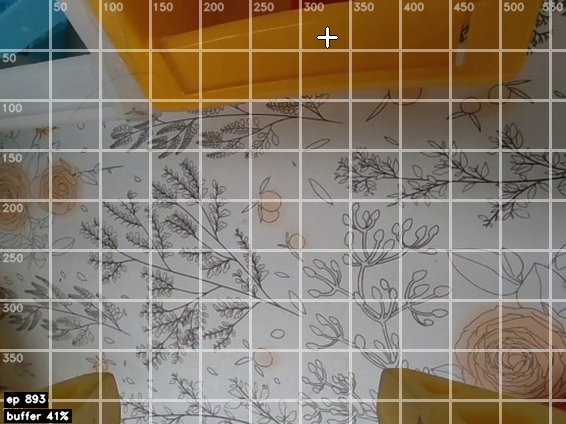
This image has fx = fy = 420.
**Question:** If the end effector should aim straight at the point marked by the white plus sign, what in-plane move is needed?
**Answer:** That's 24 mm right and 71 mm up.

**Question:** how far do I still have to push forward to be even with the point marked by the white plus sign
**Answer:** I'd say 65 mm.

